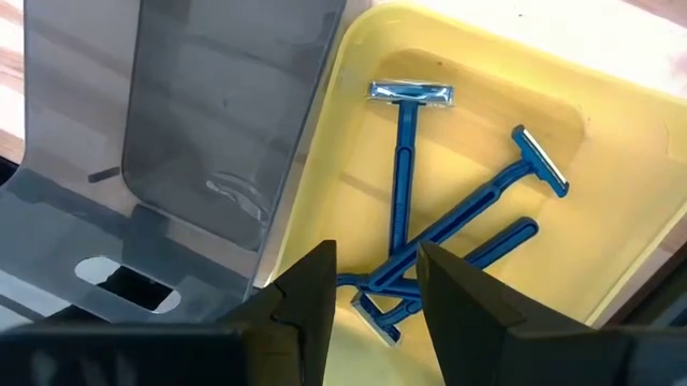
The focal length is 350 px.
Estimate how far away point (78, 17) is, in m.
0.205
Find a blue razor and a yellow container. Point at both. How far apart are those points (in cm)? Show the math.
Blue razor: pixel (535, 164), depth ≈ 17.3 cm
Yellow container: pixel (607, 127), depth ≈ 16.9 cm
Gap in the image plane ≈ 3.8 cm
Depth gap = 17.3 - 16.9 = 0.4 cm
Straight-line distance = sqrt(gap in the image plane^2 + depth gap^2) = sqrt(3.8^2 + 0.4^2) = 3.8 cm
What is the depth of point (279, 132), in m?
0.204
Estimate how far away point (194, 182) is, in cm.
22.8
